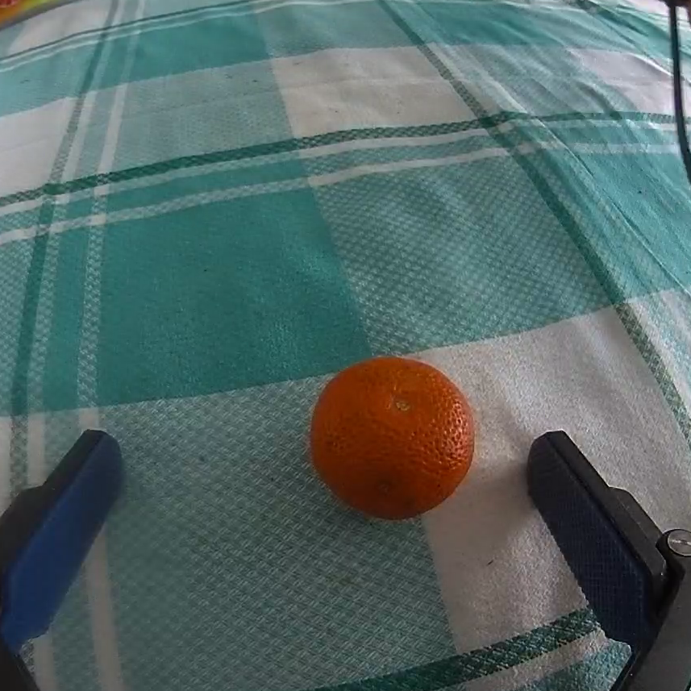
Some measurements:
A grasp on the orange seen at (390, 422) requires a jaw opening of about 3.2 centimetres.
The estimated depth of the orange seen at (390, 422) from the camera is 8.9 centimetres.
